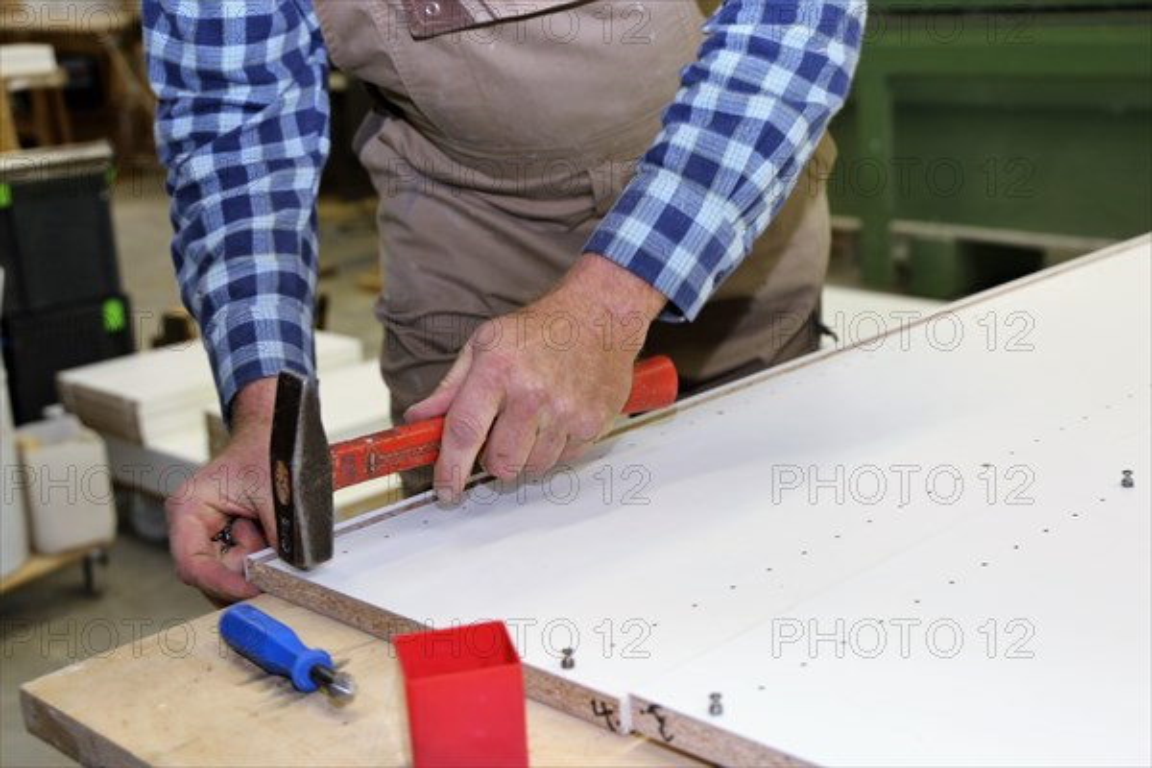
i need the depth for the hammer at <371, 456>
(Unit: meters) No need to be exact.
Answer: 1.5
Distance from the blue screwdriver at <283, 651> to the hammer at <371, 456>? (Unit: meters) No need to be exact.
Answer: 0.2
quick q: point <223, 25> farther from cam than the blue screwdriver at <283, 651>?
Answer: yes
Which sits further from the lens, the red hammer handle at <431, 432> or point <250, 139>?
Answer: point <250, 139>
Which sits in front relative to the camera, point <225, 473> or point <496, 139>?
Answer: point <225, 473>
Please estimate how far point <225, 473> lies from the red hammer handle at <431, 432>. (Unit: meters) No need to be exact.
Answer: 0.2
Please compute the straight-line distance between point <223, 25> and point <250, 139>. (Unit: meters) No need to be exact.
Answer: 0.1
